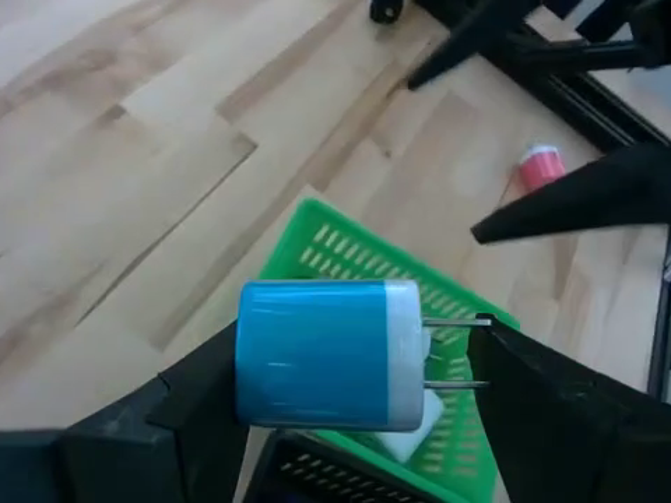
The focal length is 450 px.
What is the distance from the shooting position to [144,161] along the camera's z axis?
28.8 cm

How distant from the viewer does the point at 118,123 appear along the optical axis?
0.292 meters

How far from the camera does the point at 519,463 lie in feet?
0.267

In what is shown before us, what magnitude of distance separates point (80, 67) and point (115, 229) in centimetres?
12.4

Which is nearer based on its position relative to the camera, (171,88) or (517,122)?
(171,88)

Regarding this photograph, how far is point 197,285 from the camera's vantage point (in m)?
0.267

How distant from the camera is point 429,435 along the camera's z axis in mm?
275

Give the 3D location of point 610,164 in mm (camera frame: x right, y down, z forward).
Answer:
(92, -29, 154)

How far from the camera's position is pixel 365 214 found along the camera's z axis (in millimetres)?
337

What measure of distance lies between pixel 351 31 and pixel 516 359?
1.329 feet

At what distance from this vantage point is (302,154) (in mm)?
338

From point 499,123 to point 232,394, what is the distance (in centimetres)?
43.4

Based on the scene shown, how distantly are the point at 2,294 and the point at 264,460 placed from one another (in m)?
0.161

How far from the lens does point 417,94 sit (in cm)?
41.7

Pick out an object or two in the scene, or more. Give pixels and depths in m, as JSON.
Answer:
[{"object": "blue plug", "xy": [333, 354], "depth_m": 0.080}]

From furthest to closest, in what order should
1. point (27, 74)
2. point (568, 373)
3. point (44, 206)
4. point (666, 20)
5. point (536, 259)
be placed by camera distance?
point (536, 259), point (27, 74), point (44, 206), point (666, 20), point (568, 373)

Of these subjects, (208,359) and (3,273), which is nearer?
(208,359)

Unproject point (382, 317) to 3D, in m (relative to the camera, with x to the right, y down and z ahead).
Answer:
(0.008, 0.012, 0.081)
